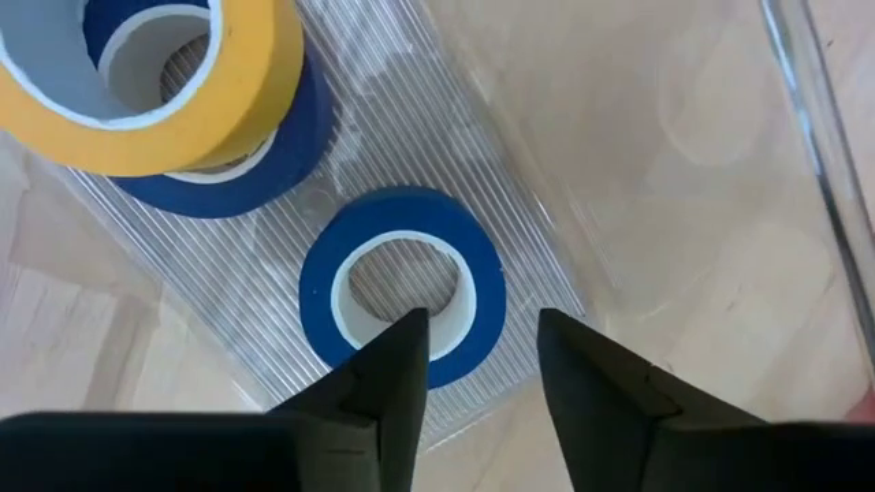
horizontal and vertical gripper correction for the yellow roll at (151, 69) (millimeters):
left by 92, up by 61
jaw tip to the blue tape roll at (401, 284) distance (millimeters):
57
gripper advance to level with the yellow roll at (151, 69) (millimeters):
36
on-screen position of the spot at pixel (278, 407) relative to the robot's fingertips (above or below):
below
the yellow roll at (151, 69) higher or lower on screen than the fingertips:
higher
